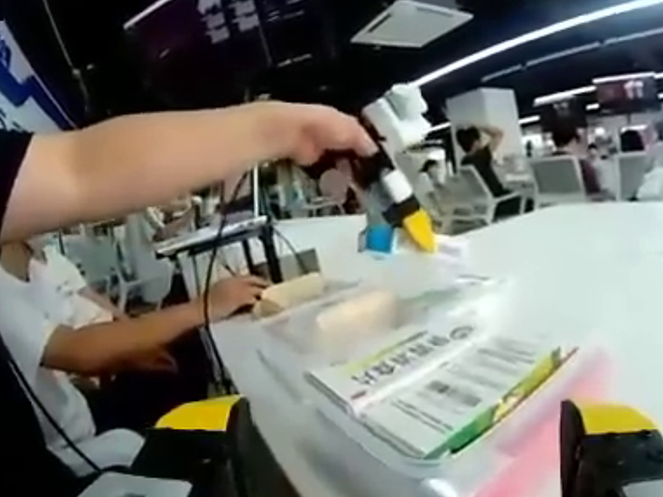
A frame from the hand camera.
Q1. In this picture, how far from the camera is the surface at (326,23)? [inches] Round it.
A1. 30

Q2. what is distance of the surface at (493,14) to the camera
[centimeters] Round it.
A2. 306

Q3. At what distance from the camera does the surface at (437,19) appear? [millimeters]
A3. 2919

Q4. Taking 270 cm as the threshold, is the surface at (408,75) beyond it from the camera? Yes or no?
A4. yes

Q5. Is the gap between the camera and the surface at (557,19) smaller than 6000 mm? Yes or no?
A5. yes

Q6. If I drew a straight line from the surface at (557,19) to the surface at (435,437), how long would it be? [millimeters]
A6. 4493

